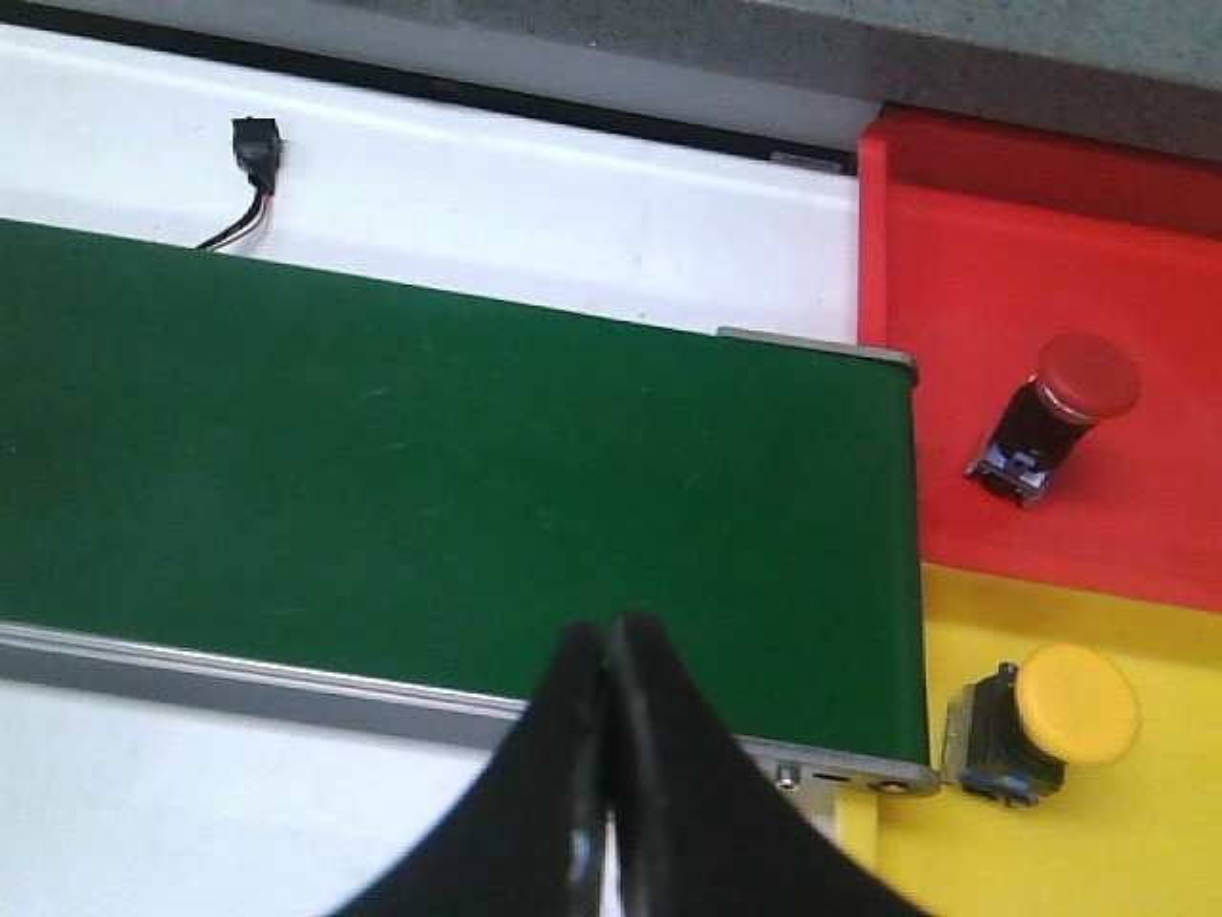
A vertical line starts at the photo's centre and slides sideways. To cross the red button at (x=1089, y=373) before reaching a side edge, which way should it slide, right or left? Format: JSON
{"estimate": "right"}
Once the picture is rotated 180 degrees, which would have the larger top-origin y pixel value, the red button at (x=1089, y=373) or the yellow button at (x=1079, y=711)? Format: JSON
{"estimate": "the red button"}
